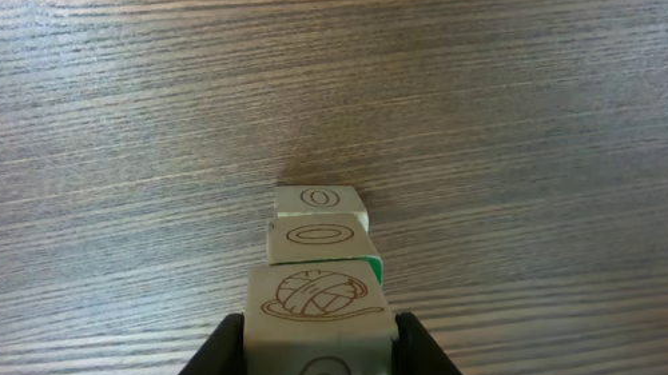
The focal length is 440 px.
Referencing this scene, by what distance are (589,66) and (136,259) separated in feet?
0.637

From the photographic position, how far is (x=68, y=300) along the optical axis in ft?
0.556

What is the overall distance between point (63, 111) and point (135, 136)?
0.083ft

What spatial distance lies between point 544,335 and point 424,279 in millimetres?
72

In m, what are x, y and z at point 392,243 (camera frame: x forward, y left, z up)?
(0.183, -0.024, -0.024)

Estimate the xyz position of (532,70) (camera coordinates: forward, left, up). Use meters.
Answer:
(0.169, -0.077, 0.045)

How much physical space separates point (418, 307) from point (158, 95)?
13.9 centimetres

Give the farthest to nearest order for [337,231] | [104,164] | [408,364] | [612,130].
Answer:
[612,130]
[104,164]
[337,231]
[408,364]

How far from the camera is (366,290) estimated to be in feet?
0.318

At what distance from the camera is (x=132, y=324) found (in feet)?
0.580

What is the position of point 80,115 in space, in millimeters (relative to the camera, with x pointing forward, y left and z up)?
(149, 89, 25)

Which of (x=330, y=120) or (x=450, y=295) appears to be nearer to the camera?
(x=330, y=120)

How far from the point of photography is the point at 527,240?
0.192 m

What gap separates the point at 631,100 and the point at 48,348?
261 mm

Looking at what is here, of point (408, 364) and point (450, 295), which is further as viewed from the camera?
point (450, 295)

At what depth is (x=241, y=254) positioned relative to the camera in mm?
174

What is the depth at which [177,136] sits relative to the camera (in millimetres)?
157

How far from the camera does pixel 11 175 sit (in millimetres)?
152

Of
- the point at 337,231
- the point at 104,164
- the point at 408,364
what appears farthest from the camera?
the point at 104,164

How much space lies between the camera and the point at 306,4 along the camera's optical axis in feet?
0.490

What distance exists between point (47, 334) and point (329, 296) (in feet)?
0.475

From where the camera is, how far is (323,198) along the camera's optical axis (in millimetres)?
155

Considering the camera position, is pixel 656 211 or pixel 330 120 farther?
pixel 656 211
